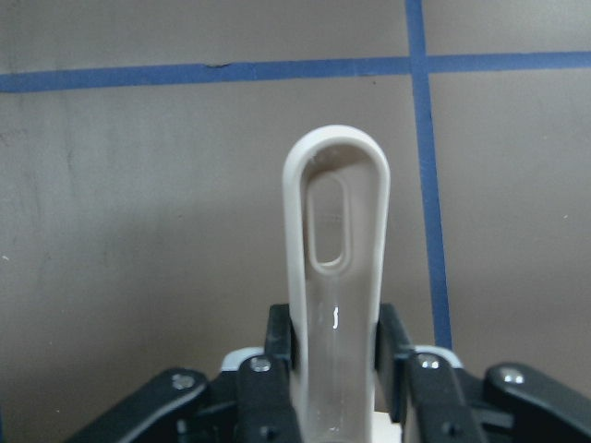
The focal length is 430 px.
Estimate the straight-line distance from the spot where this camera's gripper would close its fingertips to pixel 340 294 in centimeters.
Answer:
1.7

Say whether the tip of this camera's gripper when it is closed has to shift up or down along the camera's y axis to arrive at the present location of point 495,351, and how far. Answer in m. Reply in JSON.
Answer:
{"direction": "down", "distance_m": 0.036}

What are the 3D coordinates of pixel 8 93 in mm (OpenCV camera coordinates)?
(-148, -64, 215)

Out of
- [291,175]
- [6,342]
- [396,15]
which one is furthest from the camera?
[396,15]

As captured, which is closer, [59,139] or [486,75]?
[59,139]

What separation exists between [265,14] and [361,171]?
0.464 ft

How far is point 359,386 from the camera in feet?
0.514

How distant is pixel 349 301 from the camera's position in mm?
148

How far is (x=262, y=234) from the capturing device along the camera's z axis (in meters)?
0.230

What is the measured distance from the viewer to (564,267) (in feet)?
0.819

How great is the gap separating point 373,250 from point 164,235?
0.127m

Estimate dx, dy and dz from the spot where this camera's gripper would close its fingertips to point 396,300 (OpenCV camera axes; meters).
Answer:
(0.040, 0.006, 0.079)

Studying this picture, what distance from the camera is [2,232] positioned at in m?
0.214

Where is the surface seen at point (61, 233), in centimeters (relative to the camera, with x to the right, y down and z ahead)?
(-12.2, 0.7, 21.8)

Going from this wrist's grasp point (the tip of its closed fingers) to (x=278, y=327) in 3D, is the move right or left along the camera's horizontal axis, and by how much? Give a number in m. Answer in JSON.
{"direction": "left", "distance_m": 0.019}

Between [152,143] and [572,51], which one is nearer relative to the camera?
[152,143]

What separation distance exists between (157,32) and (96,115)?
0.053 metres

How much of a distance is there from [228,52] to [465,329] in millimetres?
200

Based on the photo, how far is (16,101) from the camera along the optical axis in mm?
216

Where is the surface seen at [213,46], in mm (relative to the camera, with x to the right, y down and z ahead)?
(-47, -92, 228)

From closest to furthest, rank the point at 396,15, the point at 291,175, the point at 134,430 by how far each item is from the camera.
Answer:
the point at 134,430 < the point at 291,175 < the point at 396,15

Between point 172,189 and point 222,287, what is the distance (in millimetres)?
57

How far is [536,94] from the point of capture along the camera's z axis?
0.249m

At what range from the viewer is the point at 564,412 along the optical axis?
3.48 inches

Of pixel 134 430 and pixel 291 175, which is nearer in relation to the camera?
pixel 134 430

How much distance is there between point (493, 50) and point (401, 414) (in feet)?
0.701

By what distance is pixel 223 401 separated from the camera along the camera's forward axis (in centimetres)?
10.3
